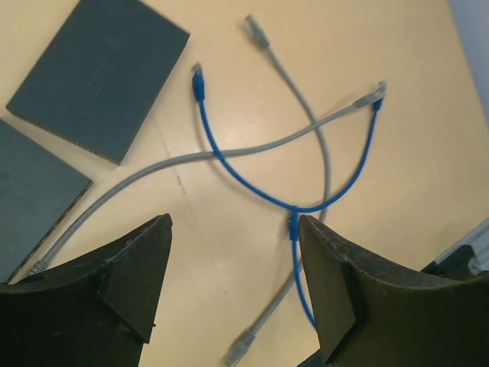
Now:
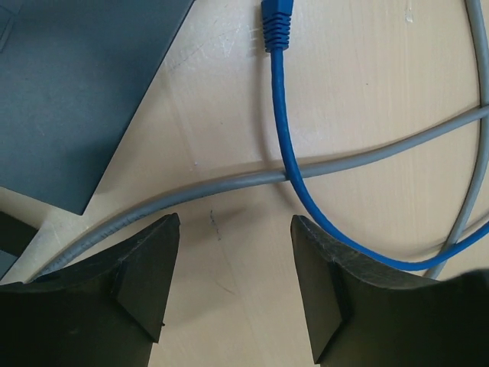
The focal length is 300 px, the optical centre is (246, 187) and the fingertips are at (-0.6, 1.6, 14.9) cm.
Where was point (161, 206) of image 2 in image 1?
[150, 171]
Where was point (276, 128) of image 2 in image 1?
[207, 135]
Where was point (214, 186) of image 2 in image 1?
[178, 160]
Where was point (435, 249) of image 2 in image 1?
[320, 200]
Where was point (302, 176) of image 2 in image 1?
[225, 158]
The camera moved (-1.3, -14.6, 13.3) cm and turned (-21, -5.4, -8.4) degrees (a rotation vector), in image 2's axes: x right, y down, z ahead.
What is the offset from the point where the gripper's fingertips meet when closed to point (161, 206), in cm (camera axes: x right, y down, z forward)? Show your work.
Match in image 1: (150, 171)
Lens distortion: small
Corrected for the turn = (150, 171) rotated by (21, 5.4, 8.4) degrees = (185, 42)
Parallax in y = 42 − 206 = -164 px
Pixels from centre = 42 − 187 = -145 px
Depth = (focal length × move down − pixels from centre × move ahead) / parallax = (300 × (-14.6) − (-145) × 13.3) / (-164) = (-4380 − (-1928.5)) / (-164) = -2451.5 / (-164) = 14.9 cm
Right of the camera = (x − centre x) × depth / focal length = (161 − 246) × 14.9 / 300 = -4.2 cm
Down from the camera = (y − centre y) × depth / focal length = (206 − 187) × 14.9 / 300 = 0.9 cm
From the fingertips = (right, down, depth) − fingertips = (-4.2, 0.9, 14.9) − (-0.6, 1.6, 14.9) = (-3.6, -0.7, 0.0) cm
Is that point where the fingertips would close? maybe
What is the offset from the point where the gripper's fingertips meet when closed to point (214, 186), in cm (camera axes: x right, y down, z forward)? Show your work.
Match in image 1: (178, 160)
Lens distortion: small
Corrected for the turn = (178, 160) rotated by (21, 5.4, 8.4) degrees = (215, 33)
Parallax in y = 33 − 186 = -153 px
Pixels from centre = 33 − 187 = -154 px
Depth = (focal length × move down − pixels from centre × move ahead) / parallax = (300 × (-14.6) − (-154) × 13.3) / (-153) = (-4380 − (-2048.2)) / (-153) = -2331.8 / (-153) = 15.2 cm
Right of the camera = (x − centre x) × depth / focal length = (214 − 246) × 15.2 / 300 = -1.6 cm
Down from the camera = (y − centre y) × depth / focal length = (186 − 187) × 15.2 / 300 = -0.1 cm
From the fingertips = (right, down, depth) − fingertips = (-1.6, -0.1, 15.2) − (-0.6, 1.6, 14.9) = (-1.0, -1.7, 0.3) cm
Is that point where the fingertips would close? maybe
